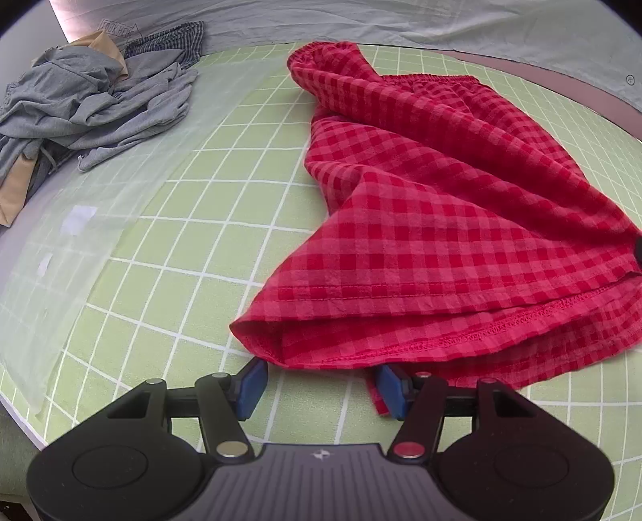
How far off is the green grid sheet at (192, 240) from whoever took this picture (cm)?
About 21.5 centimeters from the camera.
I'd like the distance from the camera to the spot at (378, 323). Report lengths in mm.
Maybe 148 millimeters.
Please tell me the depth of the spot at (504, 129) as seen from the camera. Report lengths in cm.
Roughly 22.6 centimeters from the viewpoint.
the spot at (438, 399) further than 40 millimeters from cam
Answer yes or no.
Yes.
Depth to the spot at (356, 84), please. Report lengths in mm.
About 202 millimeters from the camera.
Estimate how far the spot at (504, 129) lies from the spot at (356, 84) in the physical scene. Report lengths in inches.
roughly 6.2 inches
